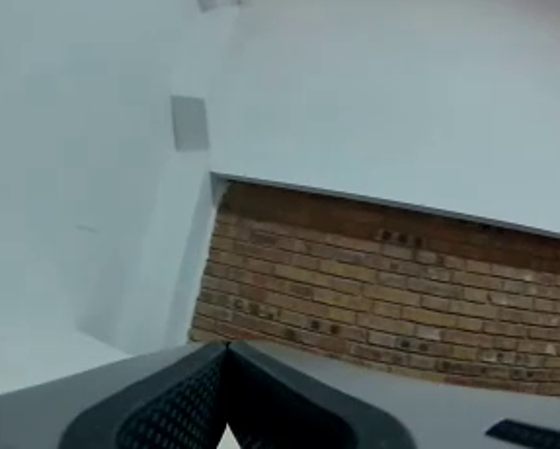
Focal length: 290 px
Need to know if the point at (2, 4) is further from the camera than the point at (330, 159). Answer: nope
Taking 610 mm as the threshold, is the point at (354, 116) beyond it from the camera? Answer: yep
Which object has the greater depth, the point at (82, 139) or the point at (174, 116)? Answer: the point at (174, 116)
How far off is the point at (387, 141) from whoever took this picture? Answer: 1091 mm
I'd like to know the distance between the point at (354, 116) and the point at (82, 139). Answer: 951 mm
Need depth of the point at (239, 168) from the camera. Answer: 1100 mm
